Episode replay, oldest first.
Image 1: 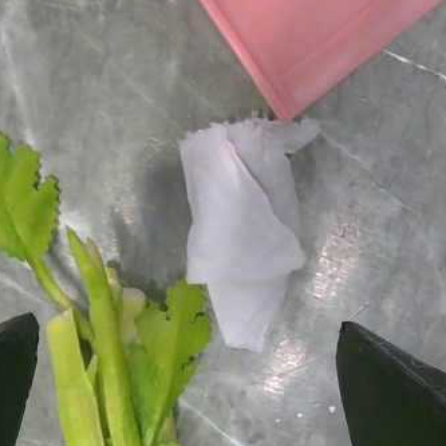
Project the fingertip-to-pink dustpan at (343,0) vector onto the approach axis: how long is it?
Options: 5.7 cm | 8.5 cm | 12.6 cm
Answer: 12.6 cm
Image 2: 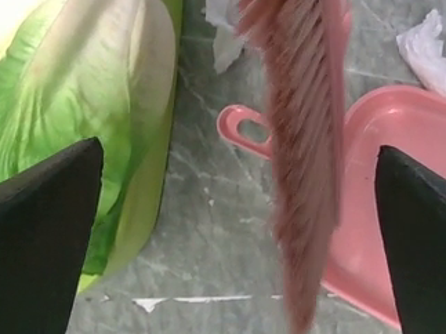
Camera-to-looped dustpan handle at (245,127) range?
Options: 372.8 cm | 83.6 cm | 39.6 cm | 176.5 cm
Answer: 39.6 cm
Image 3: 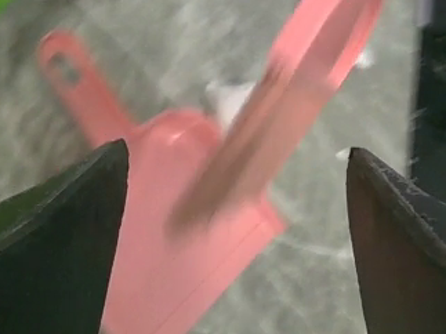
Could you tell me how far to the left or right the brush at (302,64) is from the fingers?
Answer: right: 1.9 cm
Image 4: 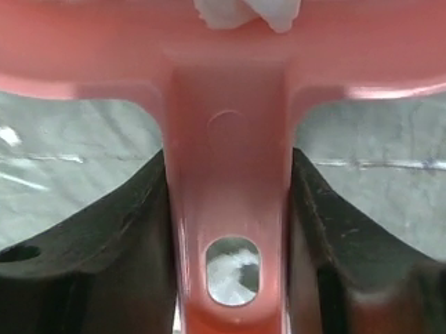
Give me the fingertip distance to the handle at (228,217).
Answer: 2.8 cm
